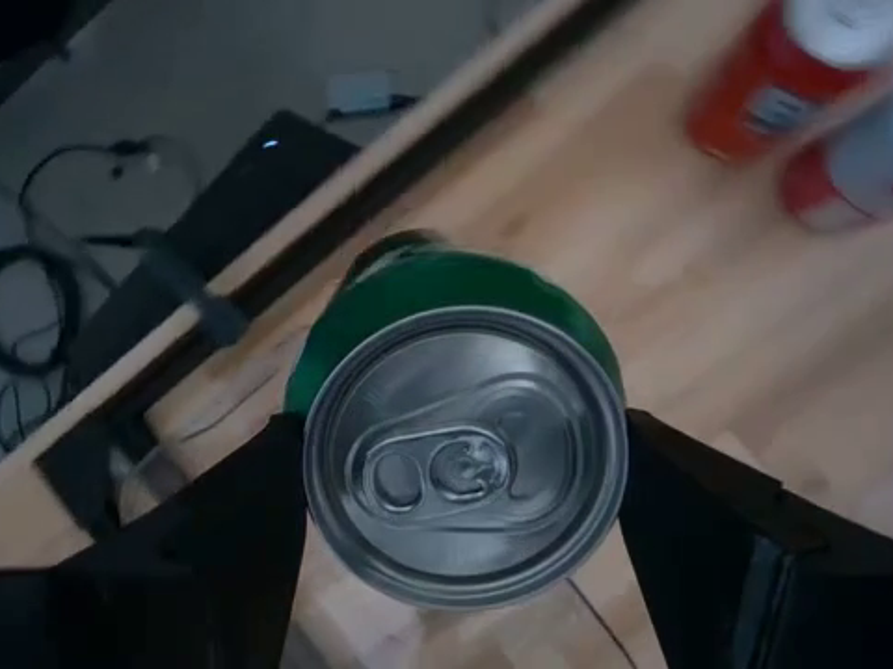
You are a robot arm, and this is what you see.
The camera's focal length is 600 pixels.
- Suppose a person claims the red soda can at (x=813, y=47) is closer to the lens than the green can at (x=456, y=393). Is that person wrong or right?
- Wrong
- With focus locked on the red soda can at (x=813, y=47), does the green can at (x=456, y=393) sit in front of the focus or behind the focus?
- In front of the focus
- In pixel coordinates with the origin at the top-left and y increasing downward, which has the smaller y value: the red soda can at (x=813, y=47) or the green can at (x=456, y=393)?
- The red soda can
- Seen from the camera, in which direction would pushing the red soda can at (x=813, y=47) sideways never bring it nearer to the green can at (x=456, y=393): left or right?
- Right
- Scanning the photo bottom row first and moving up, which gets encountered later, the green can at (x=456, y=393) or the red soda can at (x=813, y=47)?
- The red soda can
